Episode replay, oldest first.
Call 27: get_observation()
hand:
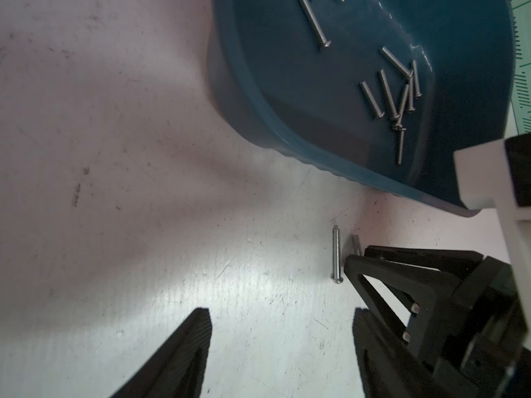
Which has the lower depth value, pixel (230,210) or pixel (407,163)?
pixel (230,210)
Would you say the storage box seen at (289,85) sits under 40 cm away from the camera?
yes
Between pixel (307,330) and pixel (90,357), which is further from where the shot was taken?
pixel (307,330)
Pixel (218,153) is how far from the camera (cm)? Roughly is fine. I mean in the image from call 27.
14
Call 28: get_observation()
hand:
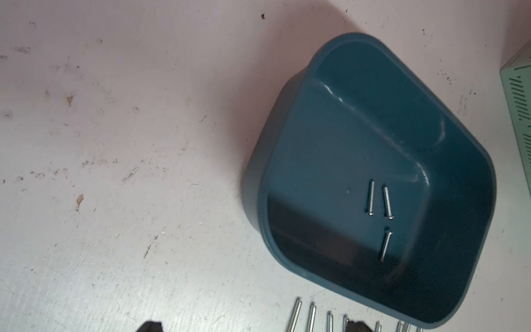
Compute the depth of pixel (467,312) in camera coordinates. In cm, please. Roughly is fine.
39
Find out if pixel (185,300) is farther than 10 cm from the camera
yes
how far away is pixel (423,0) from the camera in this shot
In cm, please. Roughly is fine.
32
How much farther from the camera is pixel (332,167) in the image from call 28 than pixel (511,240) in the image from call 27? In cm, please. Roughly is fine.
17
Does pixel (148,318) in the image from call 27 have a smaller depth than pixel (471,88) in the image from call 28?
yes
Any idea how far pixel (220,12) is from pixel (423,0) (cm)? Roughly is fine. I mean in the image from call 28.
24
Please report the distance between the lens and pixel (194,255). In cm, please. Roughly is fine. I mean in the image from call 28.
22
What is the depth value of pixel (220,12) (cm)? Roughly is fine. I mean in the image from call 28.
22
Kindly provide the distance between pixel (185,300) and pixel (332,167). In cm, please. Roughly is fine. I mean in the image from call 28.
17
